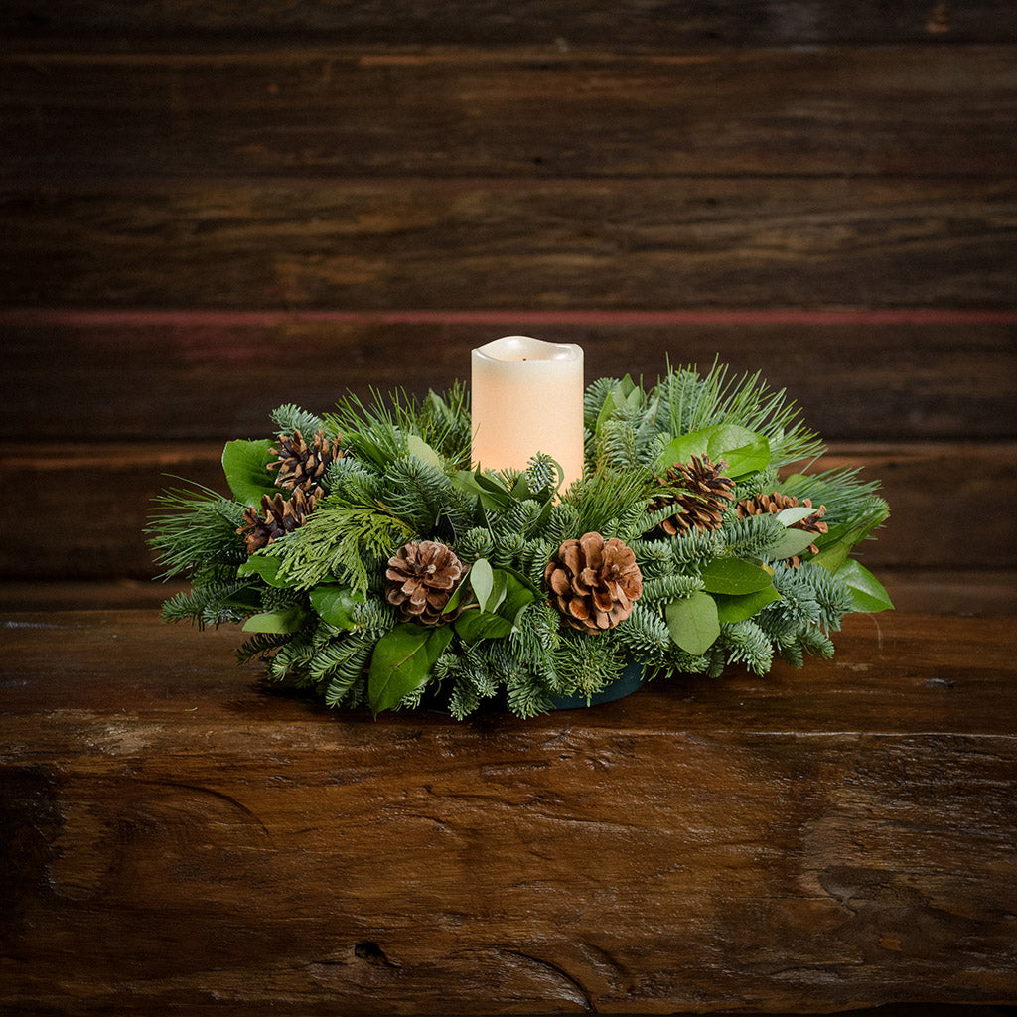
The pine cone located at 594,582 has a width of 6.3 centimeters.
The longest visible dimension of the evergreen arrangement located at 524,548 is 48.3 centimeters.
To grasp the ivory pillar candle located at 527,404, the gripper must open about 7.6 centimeters.
